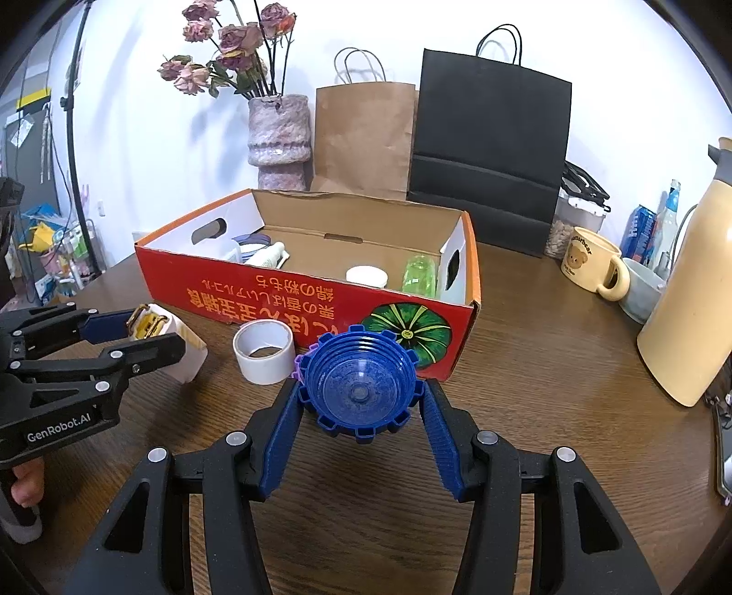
Give me the range from the camera to the spot at pixel (357,296). (in cm) A rough figure will do. -> 17 cm.
Can you see whether the spot at pixel (580,321) or the spot at pixel (441,146) is farther from the camera? -> The spot at pixel (441,146).
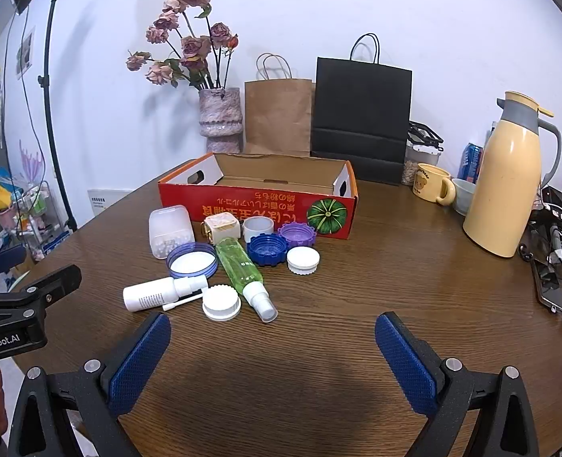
Give me the range from the camera to the spot at pixel (306,218). (in cm) A rough figure will do. -> 36 cm.
Can you see whether the spot at pixel (251,256) or the spot at pixel (257,441) is farther from the camera? -> The spot at pixel (251,256).
